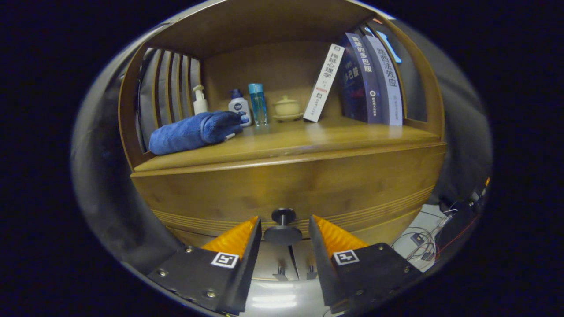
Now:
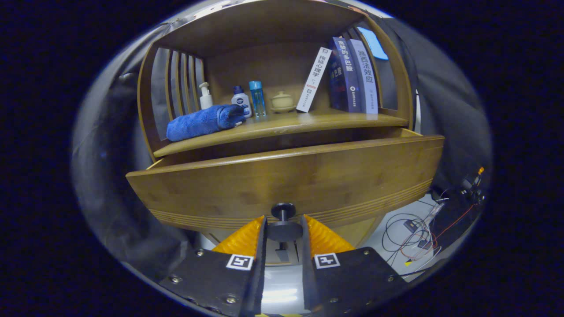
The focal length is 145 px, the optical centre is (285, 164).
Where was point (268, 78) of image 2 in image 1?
[272, 80]
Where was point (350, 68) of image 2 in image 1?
[369, 69]
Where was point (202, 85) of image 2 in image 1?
[195, 88]
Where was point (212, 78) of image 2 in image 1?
[209, 80]
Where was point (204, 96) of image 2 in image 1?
[198, 101]
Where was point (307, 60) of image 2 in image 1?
[315, 60]
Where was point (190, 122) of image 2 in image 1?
[171, 134]
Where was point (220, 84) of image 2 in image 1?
[217, 87]
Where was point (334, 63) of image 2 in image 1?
[348, 63]
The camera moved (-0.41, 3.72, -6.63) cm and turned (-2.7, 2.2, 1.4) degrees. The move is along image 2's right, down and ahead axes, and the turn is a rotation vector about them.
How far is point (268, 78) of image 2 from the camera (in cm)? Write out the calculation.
In image 1: (272, 80)
Lens distortion: too large to triangulate
Estimated depth ≈ 44.5 cm
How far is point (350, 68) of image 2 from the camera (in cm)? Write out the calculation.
In image 1: (369, 69)
Lens distortion: too large to triangulate
Estimated depth ≈ 24.6 cm
